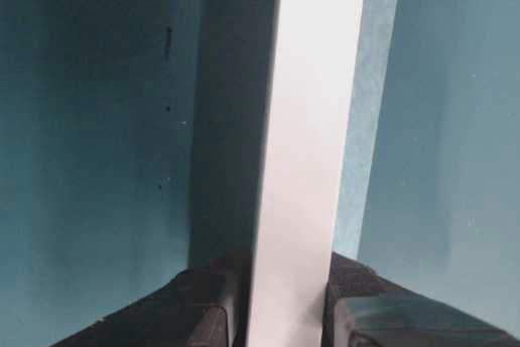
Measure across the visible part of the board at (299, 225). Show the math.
Physical span ≈ 1.4 cm
Edge pixels: (258, 221), (334, 230)
Span in pixels = √((334 − 258)² + (230 − 221)²) = 77 px
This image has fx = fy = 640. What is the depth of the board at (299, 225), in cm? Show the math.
Distance = focal length × physical span ÷ span in pixels = 640 × 1.4 ÷ 77 = 11.6 cm
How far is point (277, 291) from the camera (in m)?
0.124
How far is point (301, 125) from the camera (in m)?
0.115
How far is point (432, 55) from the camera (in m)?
0.148
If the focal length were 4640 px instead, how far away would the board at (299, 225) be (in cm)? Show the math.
Distance = focal length × physical span ÷ span in pixels = 4640 × 1.4 ÷ 77 = 84.4 cm
